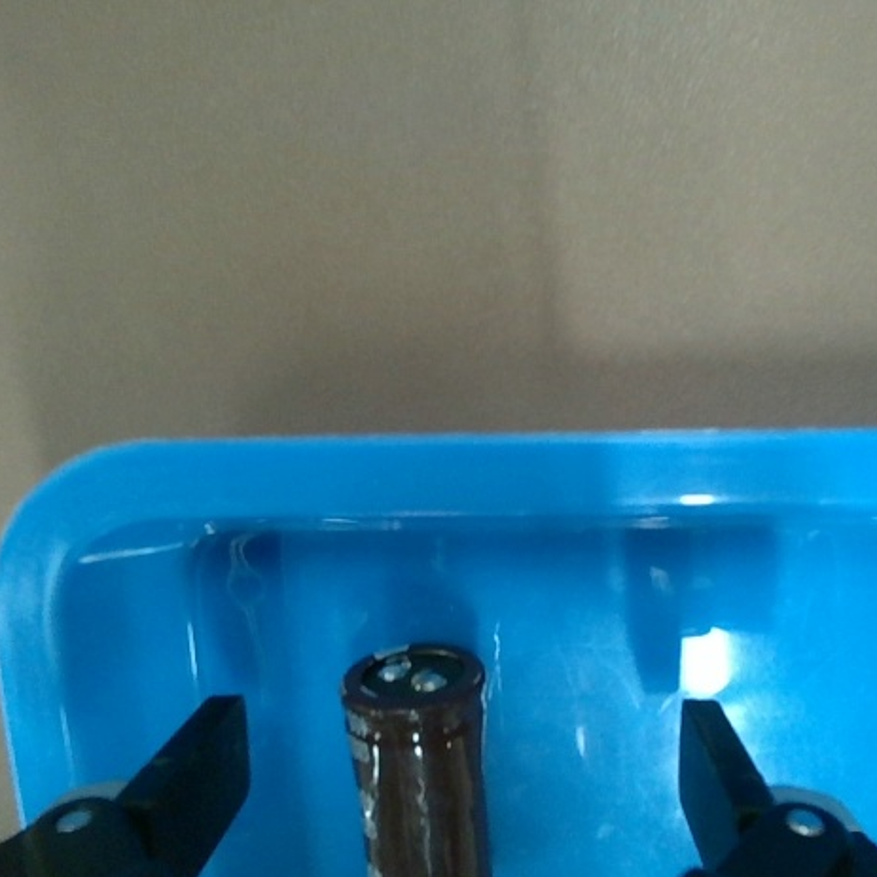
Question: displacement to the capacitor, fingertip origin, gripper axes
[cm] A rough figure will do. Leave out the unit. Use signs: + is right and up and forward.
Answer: (-1, 0, -2)

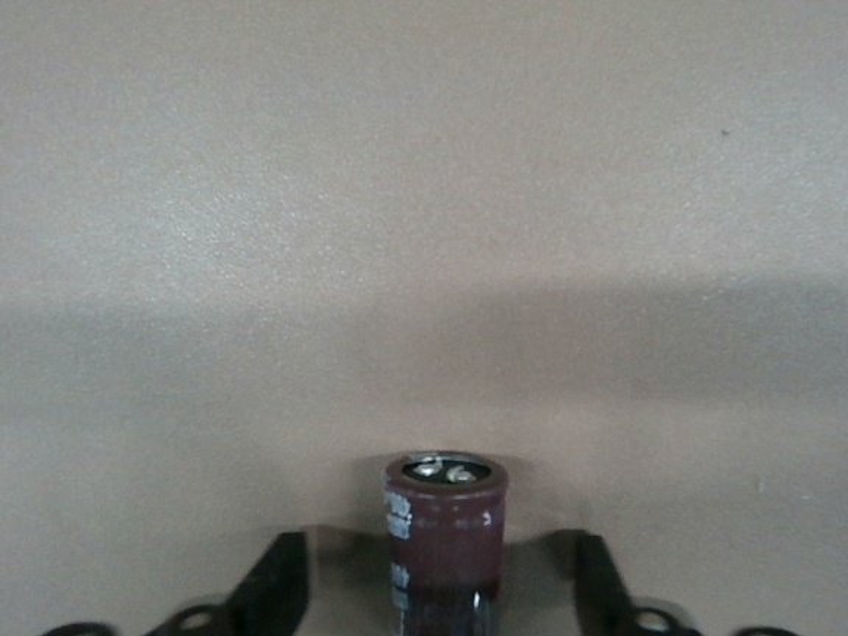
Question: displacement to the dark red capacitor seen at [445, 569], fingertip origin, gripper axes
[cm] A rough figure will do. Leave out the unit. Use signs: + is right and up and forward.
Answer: (0, 2, -4)

